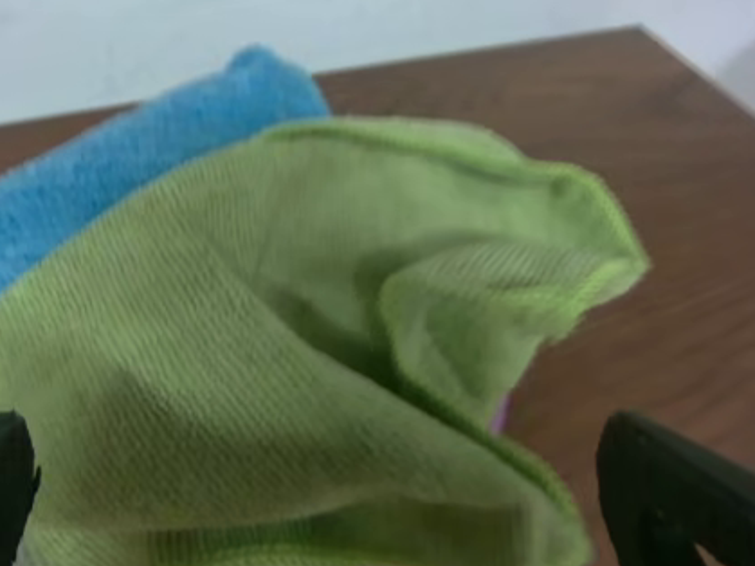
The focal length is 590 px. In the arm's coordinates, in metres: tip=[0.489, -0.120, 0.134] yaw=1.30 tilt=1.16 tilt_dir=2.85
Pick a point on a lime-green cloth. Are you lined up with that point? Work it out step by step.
Lime-green cloth: at (318, 467)
Spot straight below the gripper: (290, 550)
Error right in the image ≈ 0.005 m
Error up in the image ≈ 0.013 m
Image right, in the arm's axes = (cos(yaw), sin(yaw)) = (cos(1.30), sin(1.30)) = (0.267, 0.964)
Image up, in the arm's axes = (-sin(yaw), cos(yaw)) = (-0.964, 0.267)
Move = error right * image right + error up * image up = 0.005 * (0.267, 0.964) + 0.013 * (-0.964, 0.267) = (-0.011, 0.008) m
New position = tip + move = (0.489, -0.120) + (-0.011, 0.008) = (0.478, -0.112) m
Distance to move = sqrt((-0.011)^2 + 0.008^2) = 0.014 m
Lined up (within 0.02 m)? 0.014 < 0.02, so yes
